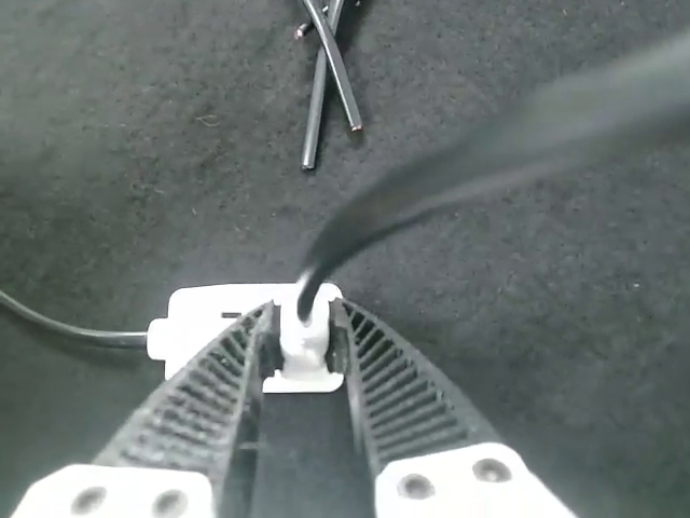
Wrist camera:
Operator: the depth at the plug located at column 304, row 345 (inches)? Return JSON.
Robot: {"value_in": 4.8}
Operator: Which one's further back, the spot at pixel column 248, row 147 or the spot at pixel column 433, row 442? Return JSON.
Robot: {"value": "spot at pixel column 248, row 147"}
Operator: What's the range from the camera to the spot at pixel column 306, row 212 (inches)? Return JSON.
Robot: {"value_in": 6.3}
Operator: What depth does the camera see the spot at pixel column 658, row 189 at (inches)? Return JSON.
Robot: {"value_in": 6.2}
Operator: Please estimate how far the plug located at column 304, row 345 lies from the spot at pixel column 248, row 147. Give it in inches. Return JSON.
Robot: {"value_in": 3.1}
